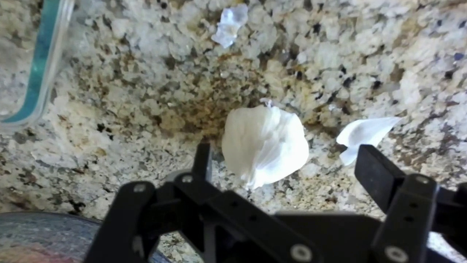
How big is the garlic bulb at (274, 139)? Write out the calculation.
Actual span ≈ 5.6 cm
Edges: (223, 155), (303, 131)
Apparent span = √((303 - 223)² + (155 - 131)²) = 84 px
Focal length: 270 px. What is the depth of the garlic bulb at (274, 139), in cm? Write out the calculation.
Distance from the camera = focal length × actual span / apparent span = 270 × 5.6 / 84 = 18.0 cm
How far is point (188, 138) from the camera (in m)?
0.212
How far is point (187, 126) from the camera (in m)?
0.207
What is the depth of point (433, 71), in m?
0.178
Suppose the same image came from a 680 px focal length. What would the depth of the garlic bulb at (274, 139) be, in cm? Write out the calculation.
Distance from the camera = focal length × actual span / apparent span = 680 × 5.6 / 84 = 45.3 cm
